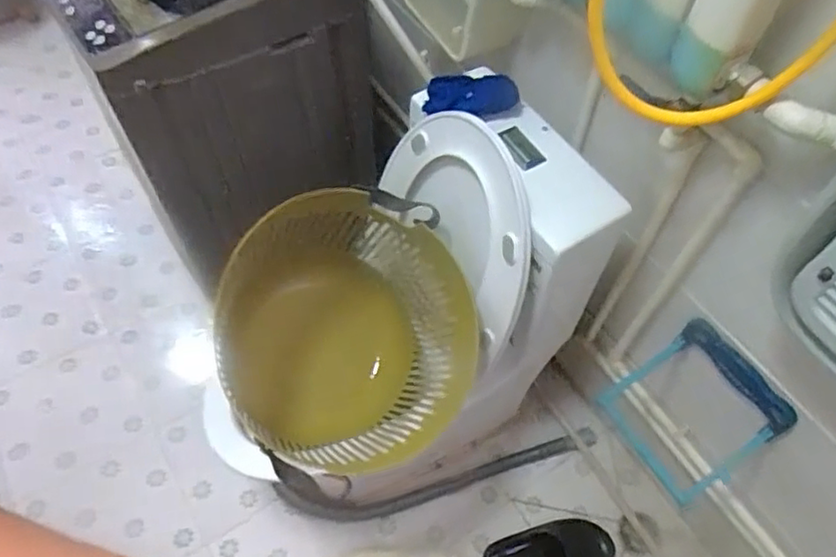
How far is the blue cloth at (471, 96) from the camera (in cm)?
96.1
